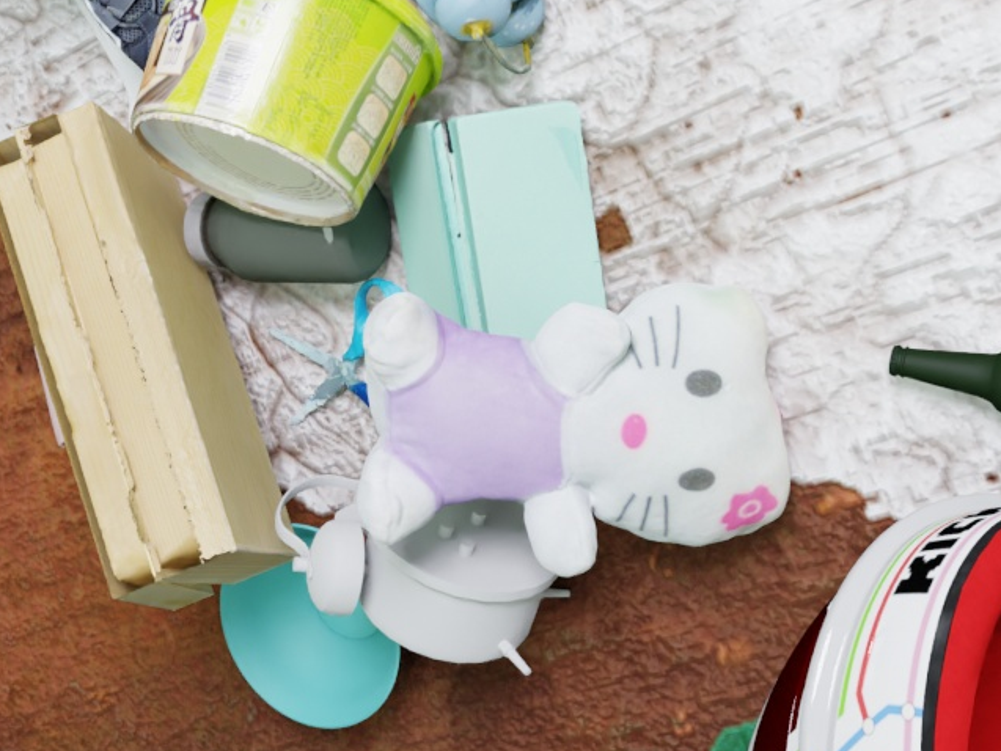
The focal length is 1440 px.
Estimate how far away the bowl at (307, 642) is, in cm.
83.7
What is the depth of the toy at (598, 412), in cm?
68.8
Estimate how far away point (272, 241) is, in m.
0.765
